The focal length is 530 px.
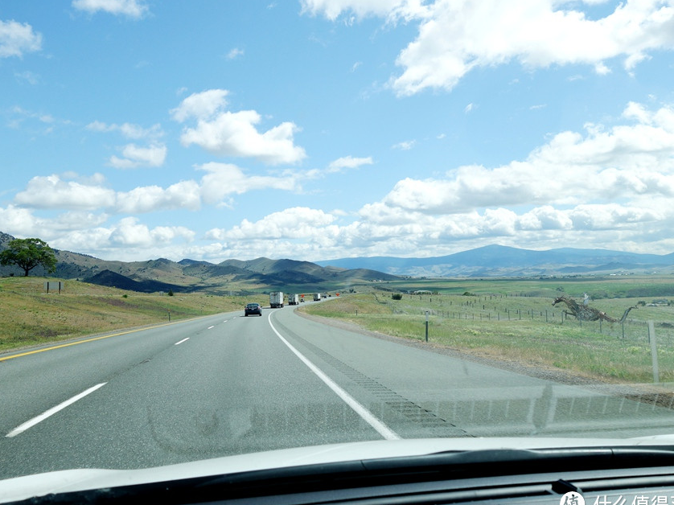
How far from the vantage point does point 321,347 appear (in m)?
17.7

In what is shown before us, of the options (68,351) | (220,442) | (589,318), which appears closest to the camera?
(220,442)

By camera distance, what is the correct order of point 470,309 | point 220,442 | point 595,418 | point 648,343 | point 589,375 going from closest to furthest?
point 220,442 < point 595,418 < point 589,375 < point 648,343 < point 470,309

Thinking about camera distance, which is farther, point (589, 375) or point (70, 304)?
point (70, 304)

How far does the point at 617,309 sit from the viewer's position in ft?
211

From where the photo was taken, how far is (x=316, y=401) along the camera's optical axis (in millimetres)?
8294

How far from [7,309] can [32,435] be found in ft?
117

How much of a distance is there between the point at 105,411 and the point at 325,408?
10.4ft

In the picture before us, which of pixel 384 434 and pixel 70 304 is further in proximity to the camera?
pixel 70 304

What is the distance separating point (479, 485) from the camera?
2.90 meters

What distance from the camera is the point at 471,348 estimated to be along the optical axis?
1795 centimetres

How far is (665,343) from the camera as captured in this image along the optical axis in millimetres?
24254

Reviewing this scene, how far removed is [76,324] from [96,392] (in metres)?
31.2

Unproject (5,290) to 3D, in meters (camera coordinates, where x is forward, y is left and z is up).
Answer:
(57.60, 35.89, -4.15)

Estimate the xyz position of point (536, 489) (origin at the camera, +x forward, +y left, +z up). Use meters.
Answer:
(2.82, -1.05, -1.25)

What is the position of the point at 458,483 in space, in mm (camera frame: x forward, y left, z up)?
(2933, -665, -1272)

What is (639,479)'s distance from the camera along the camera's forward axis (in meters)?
3.02

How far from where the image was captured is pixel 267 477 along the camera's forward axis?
2886mm

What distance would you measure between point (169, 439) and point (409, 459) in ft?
12.8

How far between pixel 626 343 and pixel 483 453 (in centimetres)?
2403

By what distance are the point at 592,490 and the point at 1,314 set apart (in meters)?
37.7

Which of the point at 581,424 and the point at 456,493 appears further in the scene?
the point at 581,424

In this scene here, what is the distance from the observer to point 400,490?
2.83 metres
